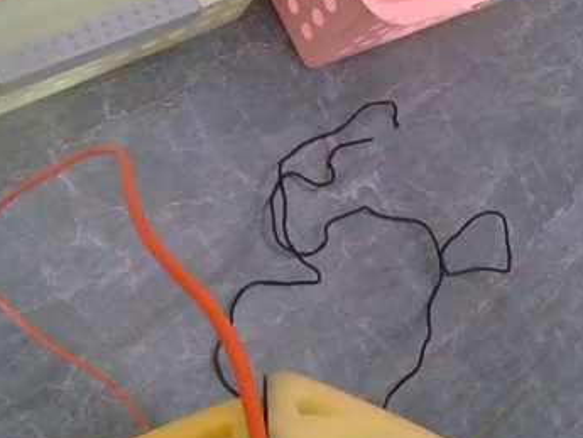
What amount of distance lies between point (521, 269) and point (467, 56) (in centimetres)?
12.6

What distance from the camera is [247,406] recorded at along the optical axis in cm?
8.1

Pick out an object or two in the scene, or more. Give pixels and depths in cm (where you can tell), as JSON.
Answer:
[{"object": "green basket", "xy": [87, 38], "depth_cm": 22.4}, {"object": "black strand", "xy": [431, 296]}]

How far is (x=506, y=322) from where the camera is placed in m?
0.37

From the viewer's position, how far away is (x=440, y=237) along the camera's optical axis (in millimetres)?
361

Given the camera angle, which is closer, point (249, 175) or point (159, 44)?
point (159, 44)

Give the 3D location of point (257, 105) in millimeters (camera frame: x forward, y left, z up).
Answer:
(335, 17, 58)

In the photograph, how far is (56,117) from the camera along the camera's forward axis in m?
0.30

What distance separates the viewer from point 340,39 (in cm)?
31.0

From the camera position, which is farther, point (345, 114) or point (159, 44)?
point (345, 114)

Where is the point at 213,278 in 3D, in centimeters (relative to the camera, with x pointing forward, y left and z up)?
(31.2, 3.6, -2.7)

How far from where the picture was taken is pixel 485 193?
37.7 centimetres

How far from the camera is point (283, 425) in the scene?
0.261 ft

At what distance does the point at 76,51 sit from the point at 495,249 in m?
0.25

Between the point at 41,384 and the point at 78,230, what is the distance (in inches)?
2.61

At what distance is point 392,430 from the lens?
78mm

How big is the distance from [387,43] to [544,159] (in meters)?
0.12

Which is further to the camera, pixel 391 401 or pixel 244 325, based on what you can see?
pixel 391 401
